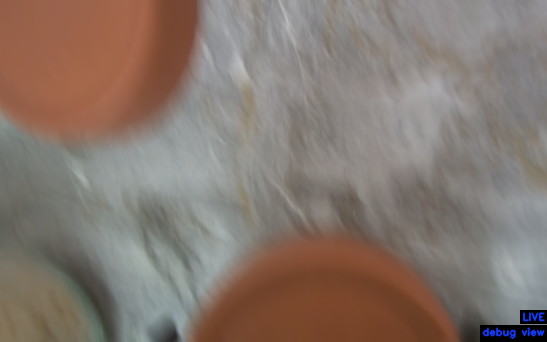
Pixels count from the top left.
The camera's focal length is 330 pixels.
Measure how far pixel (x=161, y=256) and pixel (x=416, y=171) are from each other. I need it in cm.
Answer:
10cm
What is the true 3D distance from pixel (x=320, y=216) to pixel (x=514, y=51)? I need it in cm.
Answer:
8cm
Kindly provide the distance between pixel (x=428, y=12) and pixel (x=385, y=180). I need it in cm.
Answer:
5cm
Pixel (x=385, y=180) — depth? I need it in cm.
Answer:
10cm
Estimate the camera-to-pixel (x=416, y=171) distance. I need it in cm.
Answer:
10cm
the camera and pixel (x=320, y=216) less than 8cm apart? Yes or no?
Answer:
no
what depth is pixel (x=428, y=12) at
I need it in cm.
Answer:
9cm
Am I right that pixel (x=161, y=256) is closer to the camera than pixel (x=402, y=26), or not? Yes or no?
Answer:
no
